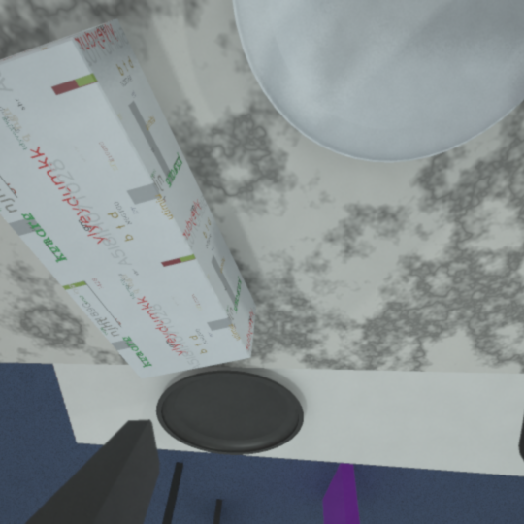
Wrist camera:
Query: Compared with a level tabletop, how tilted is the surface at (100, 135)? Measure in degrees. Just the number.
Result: 0
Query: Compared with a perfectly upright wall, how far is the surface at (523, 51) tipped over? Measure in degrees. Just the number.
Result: 70
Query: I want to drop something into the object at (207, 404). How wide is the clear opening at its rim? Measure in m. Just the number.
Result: 0.13
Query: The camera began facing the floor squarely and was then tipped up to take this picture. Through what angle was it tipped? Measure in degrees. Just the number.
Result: 38
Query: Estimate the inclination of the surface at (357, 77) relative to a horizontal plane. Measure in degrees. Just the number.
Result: 0
